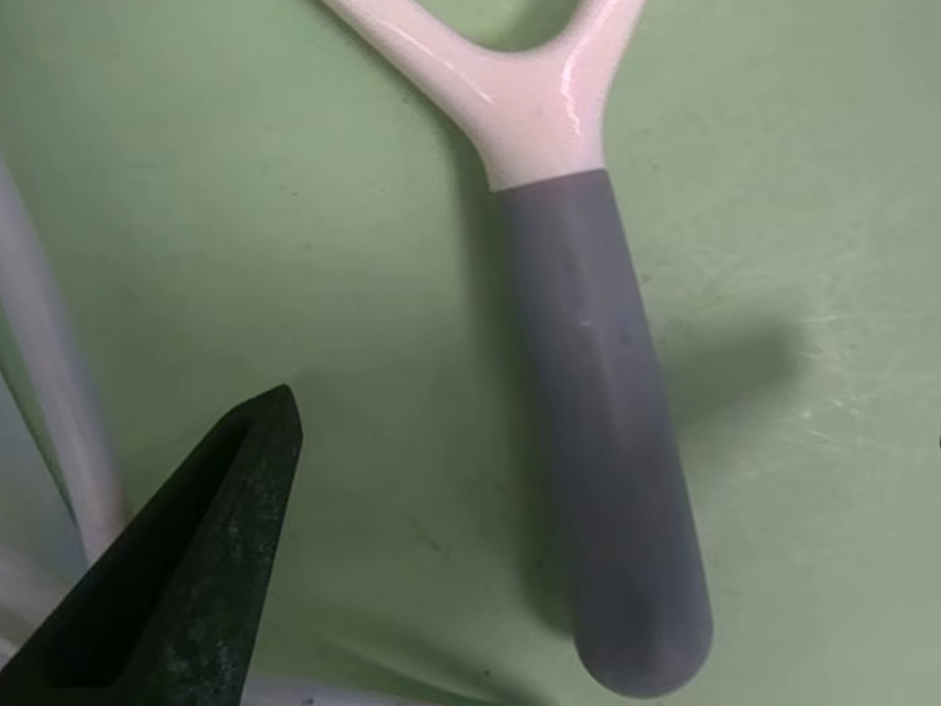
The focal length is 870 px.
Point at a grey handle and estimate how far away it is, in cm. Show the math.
Position in the image: (616, 478)
Edges: (561, 178), (655, 695)
Apparent size = sqrt((655 - 561)^2 + (695 - 178)^2) = 525 px
Physical size ≈ 8.3 cm
Distance = focal length * physical size / apparent size = 870 * 8.3 / 525 = 13.8 cm
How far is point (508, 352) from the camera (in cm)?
14.2
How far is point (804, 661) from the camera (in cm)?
16.8
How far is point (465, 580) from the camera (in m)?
0.152
